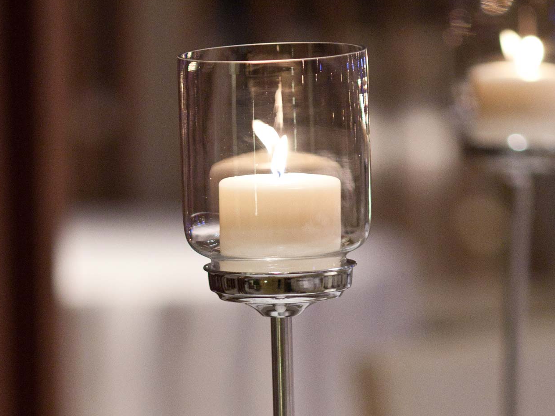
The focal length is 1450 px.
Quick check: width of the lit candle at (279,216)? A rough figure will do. That'd be about 52 millimetres.
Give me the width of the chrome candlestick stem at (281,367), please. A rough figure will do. Roughly 8 millimetres.
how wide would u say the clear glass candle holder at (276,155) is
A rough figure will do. That'd be about 73 millimetres.
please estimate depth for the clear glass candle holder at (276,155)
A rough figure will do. Around 571 millimetres.
